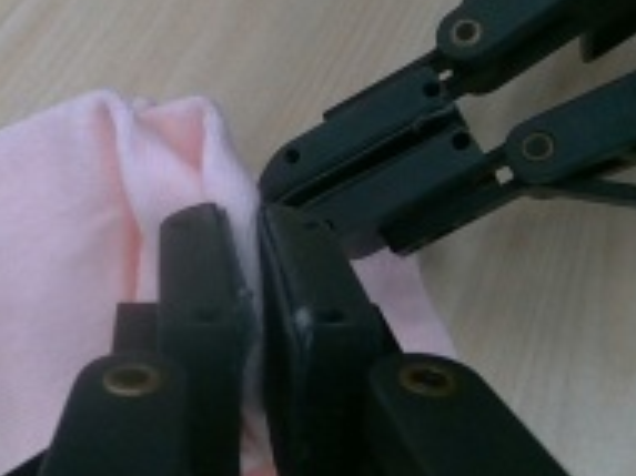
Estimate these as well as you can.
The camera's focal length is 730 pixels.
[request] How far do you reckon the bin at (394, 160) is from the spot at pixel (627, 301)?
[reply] bin not visible
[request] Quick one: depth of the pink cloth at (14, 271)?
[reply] 10.3 cm
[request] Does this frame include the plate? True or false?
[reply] false
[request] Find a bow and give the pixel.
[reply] not in this picture
